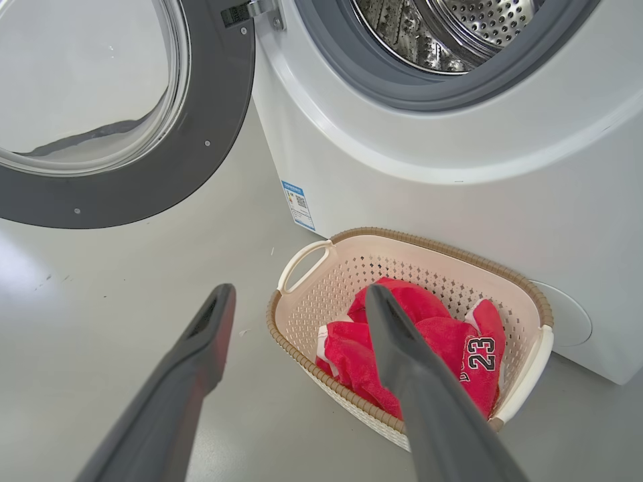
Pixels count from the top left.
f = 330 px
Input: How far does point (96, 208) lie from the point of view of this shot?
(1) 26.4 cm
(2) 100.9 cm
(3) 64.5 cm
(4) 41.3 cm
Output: (4)
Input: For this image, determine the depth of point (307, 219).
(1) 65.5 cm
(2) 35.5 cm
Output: (1)
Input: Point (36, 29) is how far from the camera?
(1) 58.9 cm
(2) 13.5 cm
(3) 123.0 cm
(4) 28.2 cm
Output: (4)
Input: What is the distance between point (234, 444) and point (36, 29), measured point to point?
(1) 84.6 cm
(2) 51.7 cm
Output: (2)
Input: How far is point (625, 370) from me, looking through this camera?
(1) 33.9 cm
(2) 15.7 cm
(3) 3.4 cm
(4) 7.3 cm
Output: (1)
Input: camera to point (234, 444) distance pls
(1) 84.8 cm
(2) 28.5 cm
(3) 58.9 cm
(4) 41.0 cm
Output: (4)
